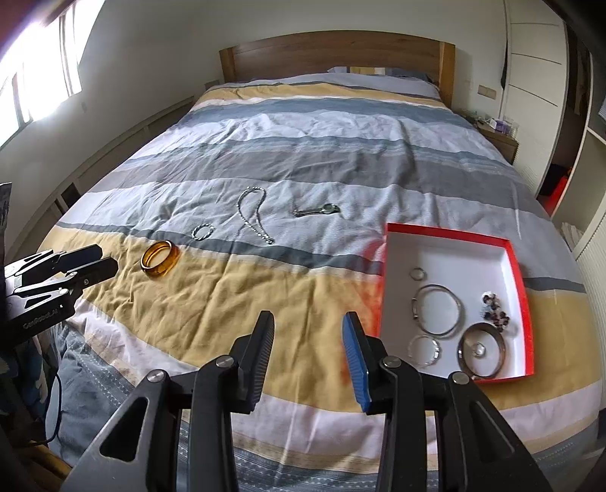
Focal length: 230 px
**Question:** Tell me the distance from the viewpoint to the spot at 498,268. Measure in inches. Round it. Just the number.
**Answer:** 11

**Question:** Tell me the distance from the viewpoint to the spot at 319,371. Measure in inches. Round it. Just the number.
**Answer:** 9

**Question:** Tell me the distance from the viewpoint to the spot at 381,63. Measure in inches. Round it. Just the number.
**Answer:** 47

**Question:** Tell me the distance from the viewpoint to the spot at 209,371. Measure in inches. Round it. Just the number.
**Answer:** 3

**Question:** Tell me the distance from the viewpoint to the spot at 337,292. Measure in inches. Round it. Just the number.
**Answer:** 11

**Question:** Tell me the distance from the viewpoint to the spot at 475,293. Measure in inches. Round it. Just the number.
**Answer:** 10

